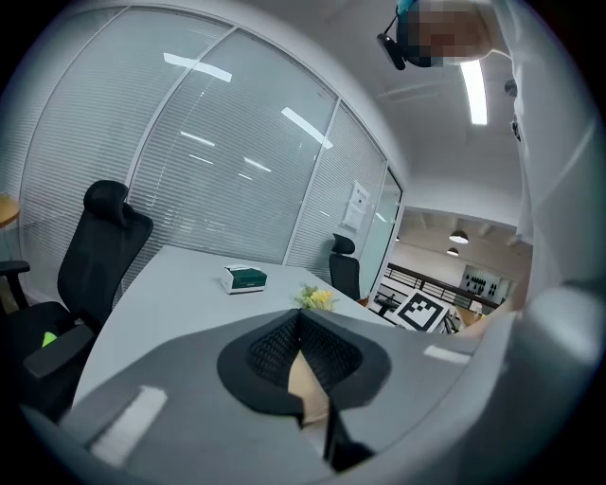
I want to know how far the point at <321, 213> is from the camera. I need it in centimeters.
121.4 cm.
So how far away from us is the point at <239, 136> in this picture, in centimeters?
71.0 cm.
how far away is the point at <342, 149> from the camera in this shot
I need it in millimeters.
1187 mm.
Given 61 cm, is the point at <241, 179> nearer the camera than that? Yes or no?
No.
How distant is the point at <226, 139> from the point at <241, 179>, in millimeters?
257 mm.
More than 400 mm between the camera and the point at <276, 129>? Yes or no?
Yes.
